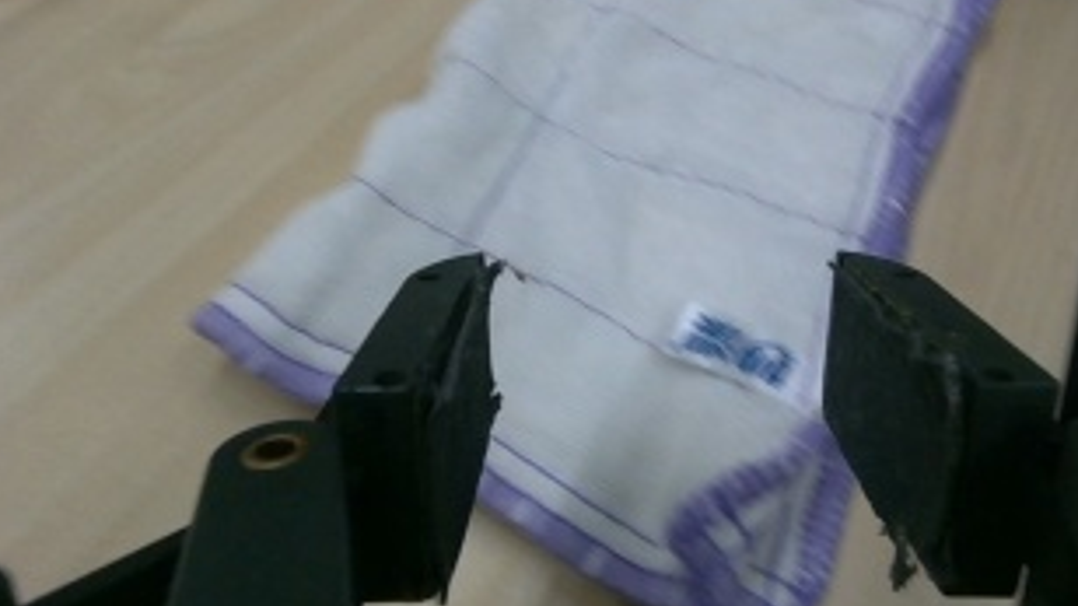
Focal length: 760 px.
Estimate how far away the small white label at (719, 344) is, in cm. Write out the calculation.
True size ~ 2.7 cm
Opposite edges: (676, 326), (795, 377)
Apparent size = sqrt((795 - 676)**2 + (377 - 326)**2) = 129 px
Distance from the camera = focal length * true size / apparent size = 760 * 2.7 / 129 = 15.9 cm
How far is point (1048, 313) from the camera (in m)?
0.174
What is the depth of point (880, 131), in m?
0.207
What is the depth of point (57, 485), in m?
0.144
